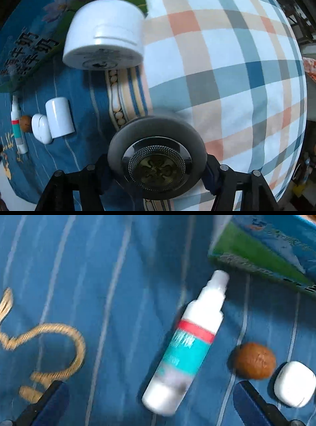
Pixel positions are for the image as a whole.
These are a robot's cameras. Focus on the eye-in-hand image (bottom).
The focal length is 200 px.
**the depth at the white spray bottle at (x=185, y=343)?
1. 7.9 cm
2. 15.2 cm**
2.

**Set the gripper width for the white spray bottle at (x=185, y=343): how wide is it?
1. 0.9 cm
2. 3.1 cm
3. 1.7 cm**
2.

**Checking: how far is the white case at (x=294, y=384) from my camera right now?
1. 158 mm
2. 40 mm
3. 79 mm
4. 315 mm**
1.

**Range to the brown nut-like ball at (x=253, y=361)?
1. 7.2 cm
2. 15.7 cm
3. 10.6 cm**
2.

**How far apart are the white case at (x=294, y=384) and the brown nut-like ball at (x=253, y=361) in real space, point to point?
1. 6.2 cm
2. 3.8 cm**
1.

